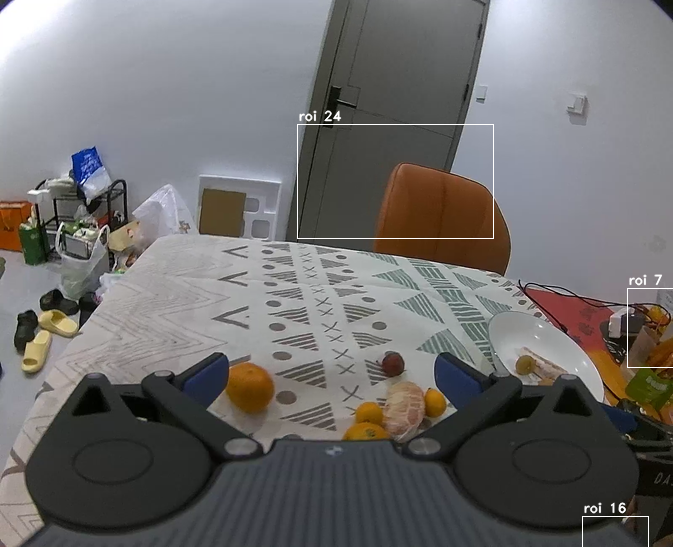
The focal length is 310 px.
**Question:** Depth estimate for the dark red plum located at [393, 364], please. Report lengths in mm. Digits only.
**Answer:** 312

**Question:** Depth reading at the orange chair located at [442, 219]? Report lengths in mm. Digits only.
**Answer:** 864

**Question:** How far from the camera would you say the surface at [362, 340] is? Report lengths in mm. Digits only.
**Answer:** 354

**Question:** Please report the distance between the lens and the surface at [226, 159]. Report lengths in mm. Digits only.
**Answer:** 1527

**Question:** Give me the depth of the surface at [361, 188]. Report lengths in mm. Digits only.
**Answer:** 1721

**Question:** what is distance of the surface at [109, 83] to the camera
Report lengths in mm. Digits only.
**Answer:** 1142

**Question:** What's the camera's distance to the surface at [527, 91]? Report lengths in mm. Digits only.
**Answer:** 1043

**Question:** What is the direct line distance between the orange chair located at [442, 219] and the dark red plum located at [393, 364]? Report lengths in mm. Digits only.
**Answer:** 664

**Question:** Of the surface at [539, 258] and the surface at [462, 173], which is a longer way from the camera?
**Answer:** surface at [462, 173]

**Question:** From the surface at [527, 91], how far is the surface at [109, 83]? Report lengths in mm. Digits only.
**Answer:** 2163

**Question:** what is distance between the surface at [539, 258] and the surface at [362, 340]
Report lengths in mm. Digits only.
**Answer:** 1070

